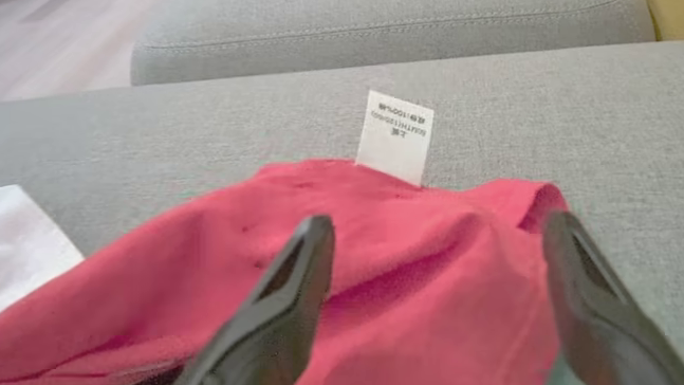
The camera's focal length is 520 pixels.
Checking: how far is the spot at pixel (14, 83) from my camera right now? Give it in inches.
Answer:
55.3
Checking: how far is the spot at pixel (310, 193) from my camera right now? Give it in inches.
Answer:
6.5
Checking: how far is the spot at pixel (318, 46) from my camera right now? Give it in inches.
Answer:
20.5
Checking: how far is the spot at pixel (398, 295) from my camera right now? Give it in inches.
Answer:
5.9
Checking: how far is the spot at pixel (437, 92) from my camera right now? Give it in inches.
Answer:
12.3
Checking: how far is the spot at pixel (671, 319) from my camera right now? Give it in inches.
Answer:
6.6
Distance of the spot at pixel (33, 303) from the lens? Give it in inches.
Answer:
5.9
How long would a straight line from the spot at pixel (671, 319) to the spot at pixel (33, 303) be? Give it in inches.
Answer:
7.7
